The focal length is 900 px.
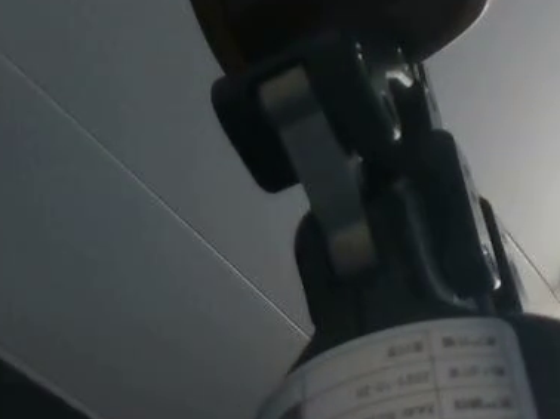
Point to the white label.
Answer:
(412,415)

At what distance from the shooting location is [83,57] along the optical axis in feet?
4.194

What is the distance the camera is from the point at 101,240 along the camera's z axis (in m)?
1.440

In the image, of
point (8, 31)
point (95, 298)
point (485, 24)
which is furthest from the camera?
point (95, 298)

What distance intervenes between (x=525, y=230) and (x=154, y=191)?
0.656m

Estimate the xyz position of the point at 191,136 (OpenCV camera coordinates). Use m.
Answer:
(-0.135, -0.112, 1.376)

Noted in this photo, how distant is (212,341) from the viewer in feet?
5.218

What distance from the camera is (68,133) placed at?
4.385ft

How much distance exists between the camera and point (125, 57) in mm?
1291

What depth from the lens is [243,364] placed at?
5.361 ft

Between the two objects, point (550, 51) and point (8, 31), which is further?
point (550, 51)

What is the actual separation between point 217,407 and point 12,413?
0.375 metres

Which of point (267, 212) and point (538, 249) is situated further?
point (538, 249)

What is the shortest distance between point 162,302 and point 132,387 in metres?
0.189

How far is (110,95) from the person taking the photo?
1.317 m

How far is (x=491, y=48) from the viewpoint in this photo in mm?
1380

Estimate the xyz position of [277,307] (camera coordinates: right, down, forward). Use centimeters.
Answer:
(-0.4, 17.2, 158.7)

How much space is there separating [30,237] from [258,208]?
0.364 meters
